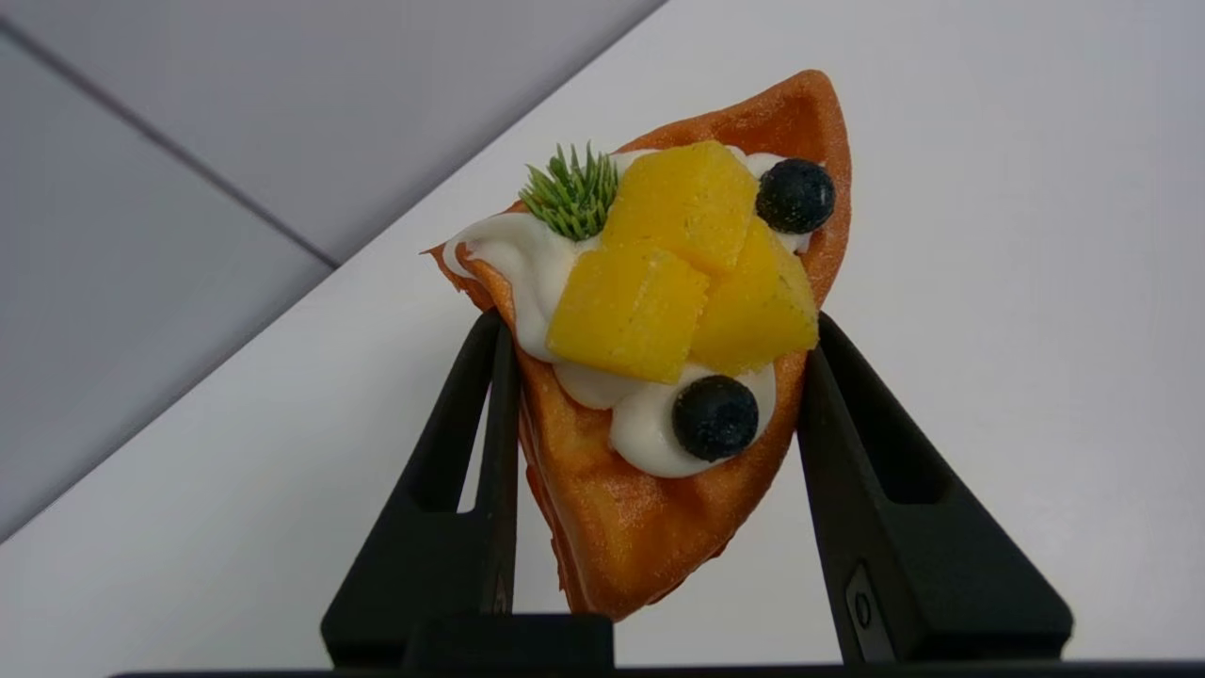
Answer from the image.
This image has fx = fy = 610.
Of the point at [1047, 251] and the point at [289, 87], the point at [1047, 251] is lower.
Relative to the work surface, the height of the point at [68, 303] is 3.2 inches.
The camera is 10.3 inches above the work surface.
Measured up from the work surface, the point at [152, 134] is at 4.5 inches.
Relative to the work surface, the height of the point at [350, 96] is 3.1 inches.
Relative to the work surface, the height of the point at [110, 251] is 3.5 inches.
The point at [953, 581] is 7.1 inches above the work surface.
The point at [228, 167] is 3.4 inches above the work surface.
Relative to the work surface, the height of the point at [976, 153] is 0.0 inches.
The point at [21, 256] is 4.2 inches above the work surface.
